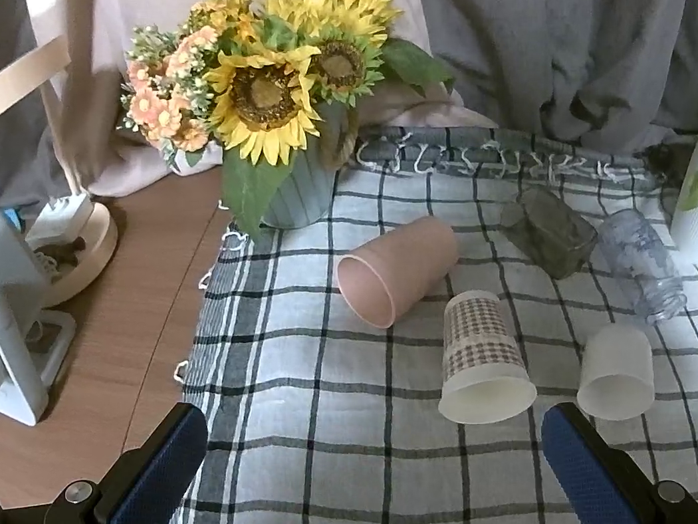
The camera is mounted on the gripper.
Along the image's vertical axis, the patterned paper cup at x=483, y=358 is displaced from the sunflower vase in this direction: down.
Moving the patterned paper cup at x=483, y=358 over to the sunflower vase requires a horizontal shift in the frame to the left.
In this shot, the vertical image direction of the checked cloth at x=381, y=502 with respect to the pink cup at x=394, y=269 is down.
Left/right direction to push the sunflower vase to the white cup at x=617, y=372: right.
In this photo, the way the white cup at x=617, y=372 must go, left or right, to reach the pink cup at x=394, y=269 is left.
